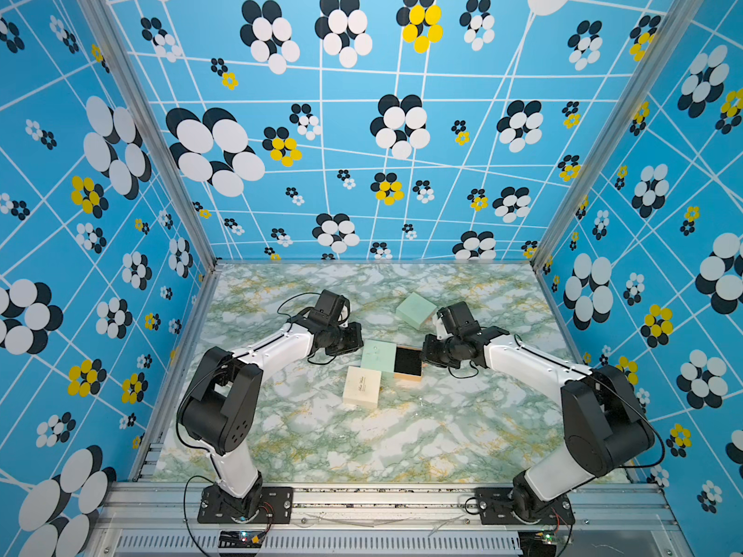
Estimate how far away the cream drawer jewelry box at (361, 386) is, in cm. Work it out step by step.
True size ≈ 10.2 cm
Edge pixels: (359, 406), (363, 367)
Size in the image = √((363 − 359)² + (406 − 367)²) = 39 px
Focal length ≈ 340 px
Depth = focal length × true size / size in the image = 340 × 10.2 / 39 = 88.9 cm
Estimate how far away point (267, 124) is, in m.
0.911
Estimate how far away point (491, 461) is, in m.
0.812
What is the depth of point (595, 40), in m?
0.756
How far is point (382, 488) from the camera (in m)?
0.782
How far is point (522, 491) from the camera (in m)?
0.659
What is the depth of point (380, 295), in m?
1.138
